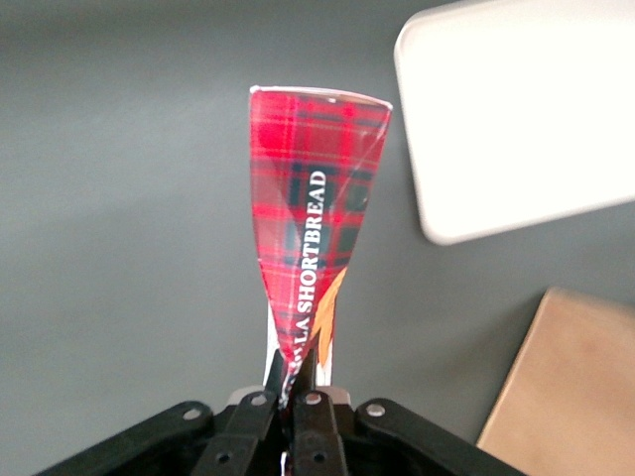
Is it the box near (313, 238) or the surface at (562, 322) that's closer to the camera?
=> The box near (313, 238)
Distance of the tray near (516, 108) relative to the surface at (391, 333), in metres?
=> 0.330 m
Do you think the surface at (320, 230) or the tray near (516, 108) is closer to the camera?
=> The surface at (320, 230)
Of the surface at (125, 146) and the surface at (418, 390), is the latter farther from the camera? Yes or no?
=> Yes
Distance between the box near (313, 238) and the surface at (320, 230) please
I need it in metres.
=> 0.003 m
